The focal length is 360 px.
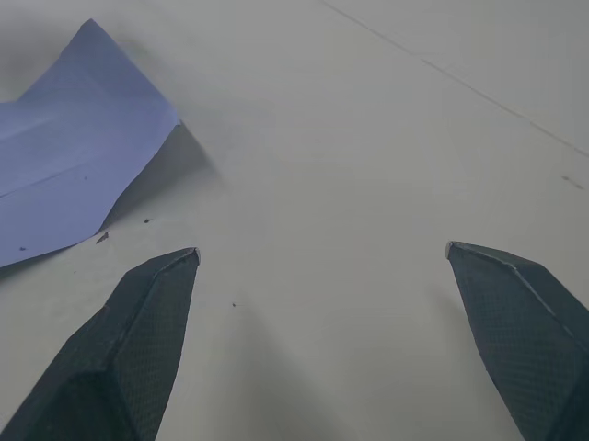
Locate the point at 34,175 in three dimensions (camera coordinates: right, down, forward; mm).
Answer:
(-130, -21, 178)

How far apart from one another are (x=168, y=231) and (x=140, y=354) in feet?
0.32

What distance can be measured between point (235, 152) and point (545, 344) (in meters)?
0.15

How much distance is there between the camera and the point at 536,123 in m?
0.20

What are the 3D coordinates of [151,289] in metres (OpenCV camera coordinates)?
(-0.028, 0.014, 0.069)

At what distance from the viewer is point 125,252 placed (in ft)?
0.49

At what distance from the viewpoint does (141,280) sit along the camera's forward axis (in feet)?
0.23

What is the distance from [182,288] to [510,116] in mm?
202

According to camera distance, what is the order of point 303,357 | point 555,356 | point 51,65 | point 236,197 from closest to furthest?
point 555,356, point 303,357, point 236,197, point 51,65

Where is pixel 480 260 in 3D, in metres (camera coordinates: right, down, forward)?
(0.044, 0.010, 0.085)

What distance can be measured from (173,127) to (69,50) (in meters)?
0.10

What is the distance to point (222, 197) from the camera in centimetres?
16.6

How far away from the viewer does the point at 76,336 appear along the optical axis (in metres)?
0.06

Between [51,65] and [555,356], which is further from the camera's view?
[51,65]

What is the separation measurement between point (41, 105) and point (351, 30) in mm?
210

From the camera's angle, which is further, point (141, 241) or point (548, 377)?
point (141, 241)

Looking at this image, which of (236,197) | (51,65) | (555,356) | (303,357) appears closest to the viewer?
(555,356)

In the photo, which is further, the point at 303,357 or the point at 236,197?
the point at 236,197

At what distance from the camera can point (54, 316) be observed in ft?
0.44

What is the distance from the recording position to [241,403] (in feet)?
0.35

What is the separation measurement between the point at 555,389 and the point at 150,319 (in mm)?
73

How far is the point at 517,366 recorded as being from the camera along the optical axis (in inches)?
2.79

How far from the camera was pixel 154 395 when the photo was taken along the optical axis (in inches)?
2.69
